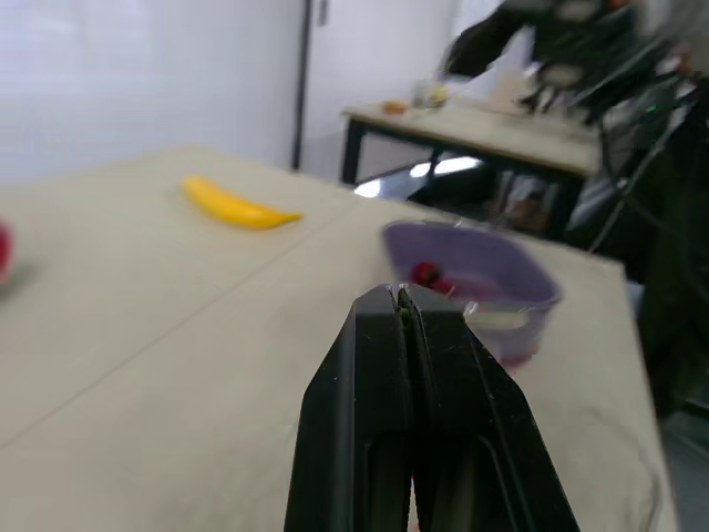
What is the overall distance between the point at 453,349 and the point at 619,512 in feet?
0.99

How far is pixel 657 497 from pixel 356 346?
13.38 inches

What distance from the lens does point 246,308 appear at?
1.345 feet

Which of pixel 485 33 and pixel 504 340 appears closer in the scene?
pixel 485 33

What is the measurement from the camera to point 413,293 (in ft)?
0.28

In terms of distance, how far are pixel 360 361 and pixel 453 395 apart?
14 millimetres

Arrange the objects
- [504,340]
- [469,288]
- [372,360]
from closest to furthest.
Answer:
1. [372,360]
2. [504,340]
3. [469,288]

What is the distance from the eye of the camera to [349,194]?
2.408ft

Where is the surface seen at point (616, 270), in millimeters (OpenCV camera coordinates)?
(370, 8, 615)

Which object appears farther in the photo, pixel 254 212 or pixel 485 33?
pixel 254 212

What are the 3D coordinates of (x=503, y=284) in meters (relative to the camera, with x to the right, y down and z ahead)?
(0.154, 0.020, 0.455)

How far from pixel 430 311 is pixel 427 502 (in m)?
0.03

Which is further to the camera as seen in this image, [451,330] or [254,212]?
[254,212]

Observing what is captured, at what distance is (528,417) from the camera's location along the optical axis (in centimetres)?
6.2

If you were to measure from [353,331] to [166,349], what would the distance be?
0.32 metres

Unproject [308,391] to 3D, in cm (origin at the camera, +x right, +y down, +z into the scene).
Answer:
(-0.7, 1.9, 6.6)

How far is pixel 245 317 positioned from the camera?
39.8cm

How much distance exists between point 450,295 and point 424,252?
53 millimetres

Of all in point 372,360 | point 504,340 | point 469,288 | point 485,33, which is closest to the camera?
point 372,360

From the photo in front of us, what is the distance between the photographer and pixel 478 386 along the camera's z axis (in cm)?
6.3

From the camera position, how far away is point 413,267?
468 mm

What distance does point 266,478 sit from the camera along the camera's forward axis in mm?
262

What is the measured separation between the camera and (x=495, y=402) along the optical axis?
0.201 feet
